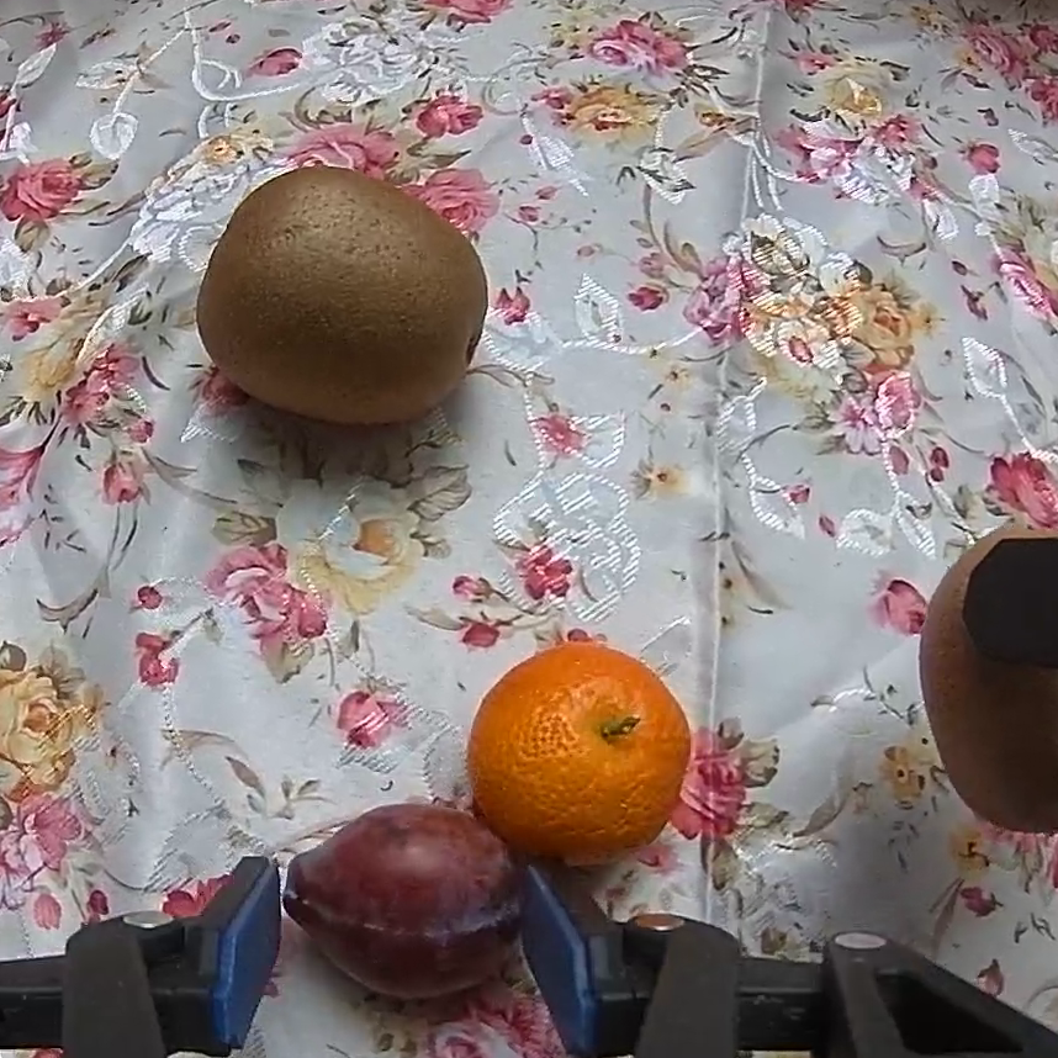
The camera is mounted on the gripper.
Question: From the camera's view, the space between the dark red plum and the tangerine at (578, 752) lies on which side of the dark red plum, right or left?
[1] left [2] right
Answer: [2] right

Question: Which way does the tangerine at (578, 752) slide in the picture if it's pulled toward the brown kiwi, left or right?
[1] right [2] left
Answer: [2] left

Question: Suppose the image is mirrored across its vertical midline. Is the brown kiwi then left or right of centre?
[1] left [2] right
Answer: [2] right

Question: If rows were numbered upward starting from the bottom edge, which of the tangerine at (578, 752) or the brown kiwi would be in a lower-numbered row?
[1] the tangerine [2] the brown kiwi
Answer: [1] the tangerine

